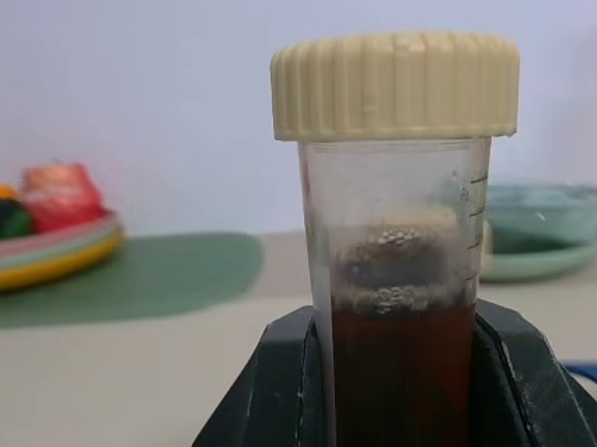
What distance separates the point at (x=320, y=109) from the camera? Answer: about 7.0cm
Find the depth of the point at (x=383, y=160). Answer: about 7.1cm
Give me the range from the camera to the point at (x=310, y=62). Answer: about 6.9cm
